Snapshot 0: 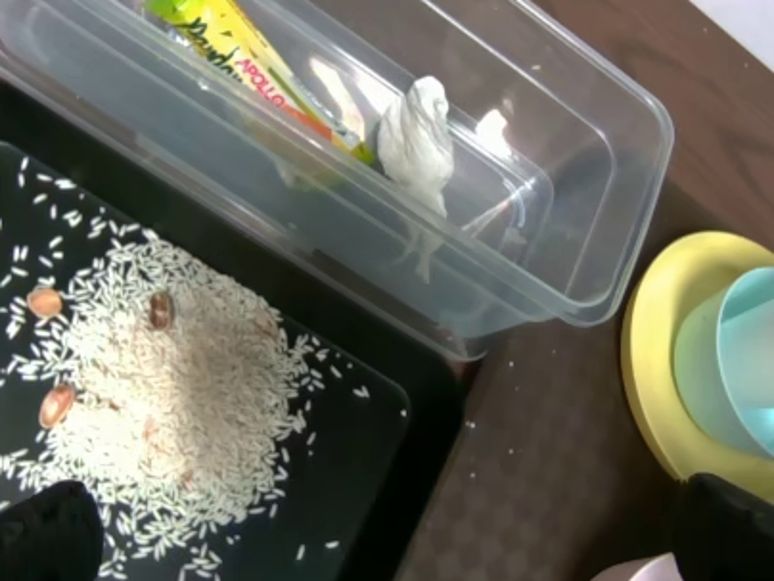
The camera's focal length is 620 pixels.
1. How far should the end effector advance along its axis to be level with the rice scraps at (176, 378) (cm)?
16.9
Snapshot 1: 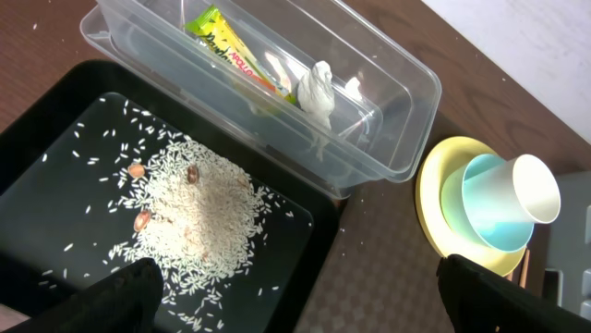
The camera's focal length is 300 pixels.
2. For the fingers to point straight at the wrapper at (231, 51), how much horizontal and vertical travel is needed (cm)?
left 7.2, up 4.2
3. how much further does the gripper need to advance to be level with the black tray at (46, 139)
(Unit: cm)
16.6
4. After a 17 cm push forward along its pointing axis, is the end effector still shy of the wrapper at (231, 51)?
yes
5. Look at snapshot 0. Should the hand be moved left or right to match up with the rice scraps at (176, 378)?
left
